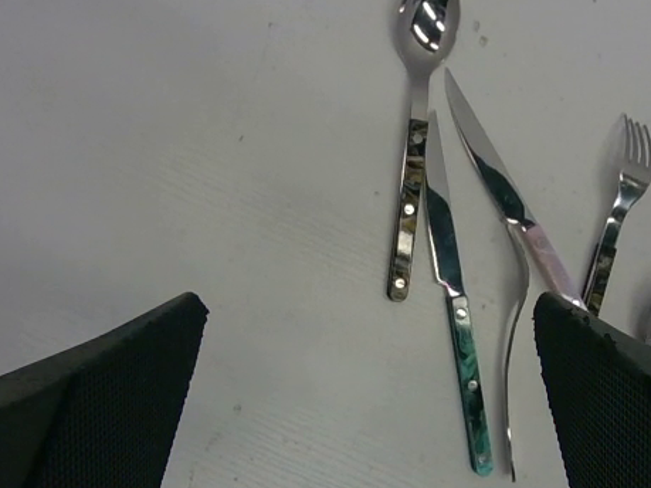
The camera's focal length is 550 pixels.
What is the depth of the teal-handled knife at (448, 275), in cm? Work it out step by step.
True size ≈ 21.2 cm
Endpoints: (426, 145), (483, 473)
Size in the image = √((483 - 426)² + (473 - 145)²) = 333 px
Distance = focal length · true size / size in the image = 550 · 21.2 / 333 = 35.0 cm
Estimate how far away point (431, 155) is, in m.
0.36
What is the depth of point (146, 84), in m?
0.32
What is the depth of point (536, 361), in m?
0.37
